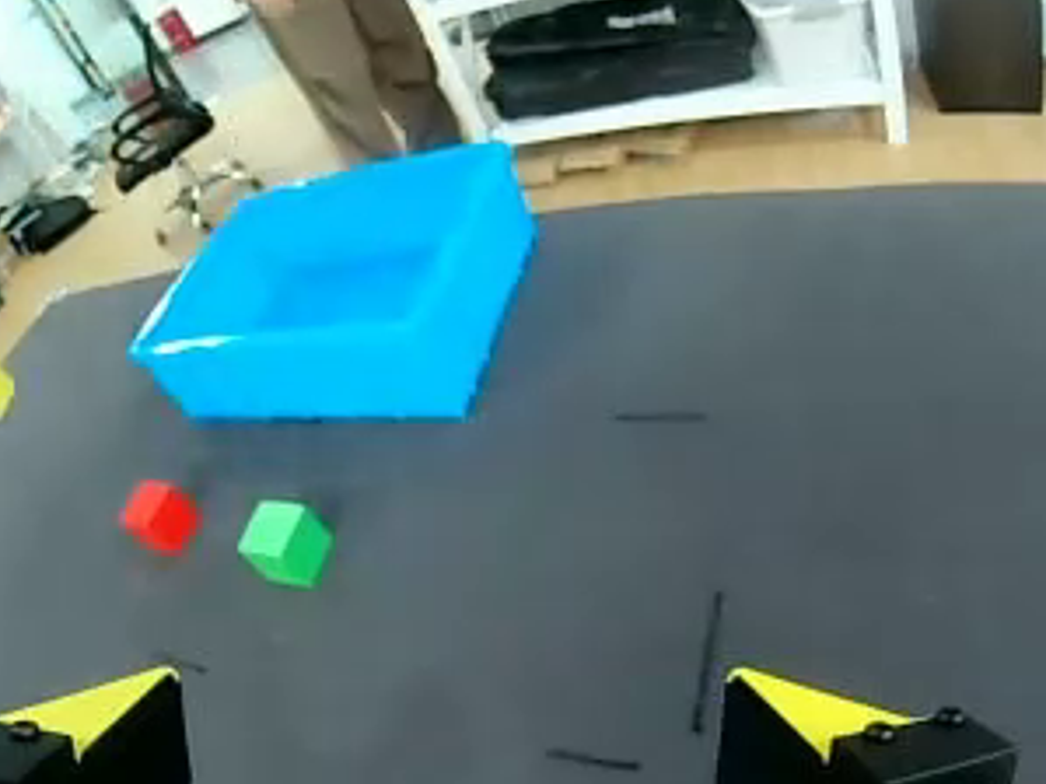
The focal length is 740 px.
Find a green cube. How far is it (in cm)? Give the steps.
Pixel: (288, 540)
Edge pixels: (248, 523), (326, 562)
Span in the image = √((326 - 248)² + (562 - 523)²) = 87 px
Actual span ≈ 4.4 cm
Distance from the camera = focal length × actual span / span in the image = 740 × 4.4 / 87 = 37.4 cm
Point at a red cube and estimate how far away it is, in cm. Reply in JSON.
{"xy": [155, 519], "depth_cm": 40.0}
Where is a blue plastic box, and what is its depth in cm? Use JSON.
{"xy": [351, 295], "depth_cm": 51.3}
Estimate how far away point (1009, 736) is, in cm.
19.0
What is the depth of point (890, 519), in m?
0.26
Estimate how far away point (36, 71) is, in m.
3.40
